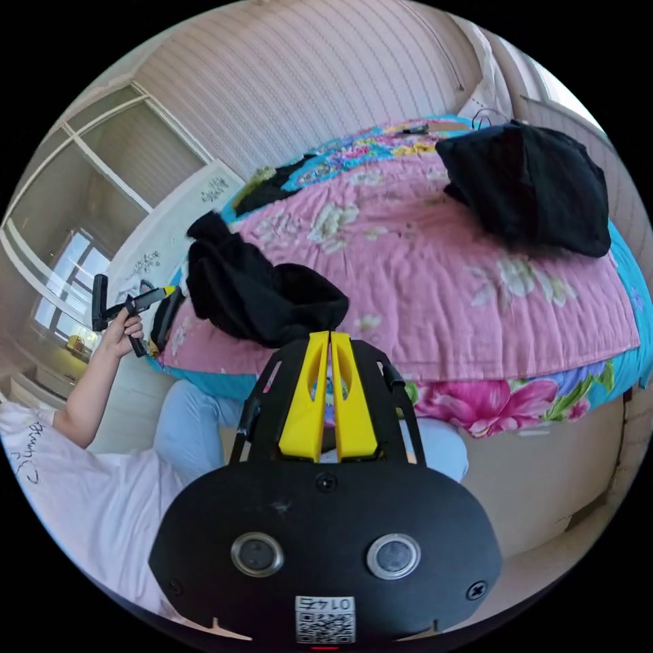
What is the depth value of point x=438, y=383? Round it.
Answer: 27 cm.
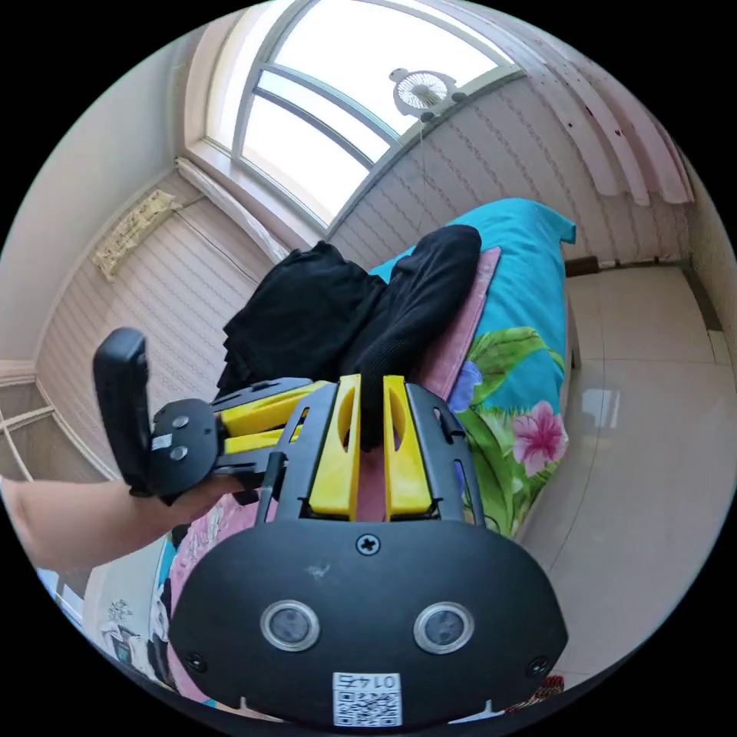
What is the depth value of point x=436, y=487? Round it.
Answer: 6 cm.
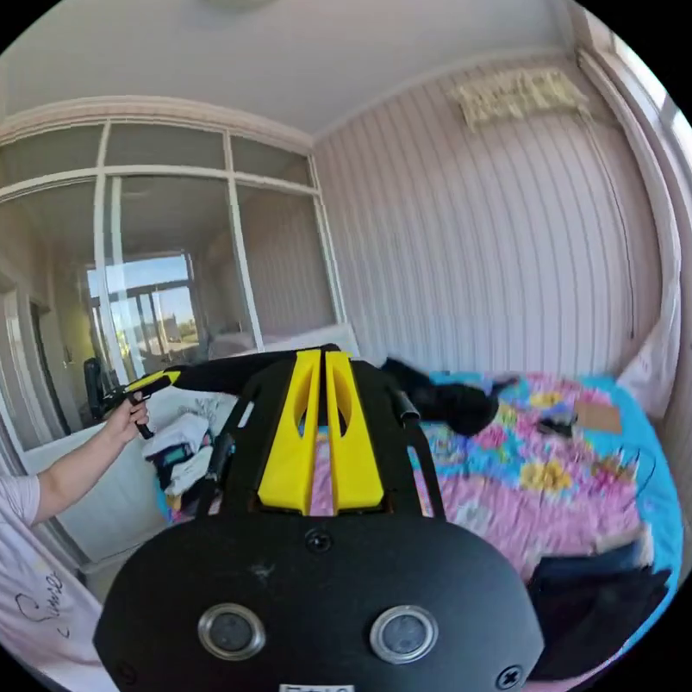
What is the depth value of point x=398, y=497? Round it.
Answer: 6 cm.
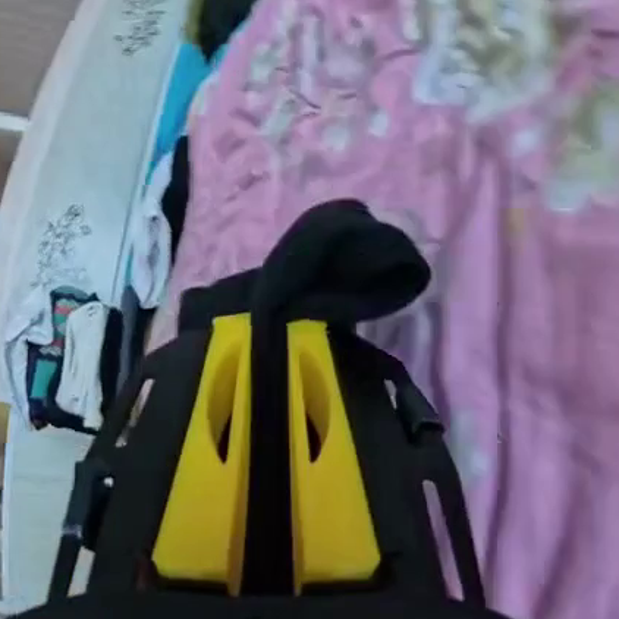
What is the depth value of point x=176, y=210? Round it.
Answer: 82 cm.
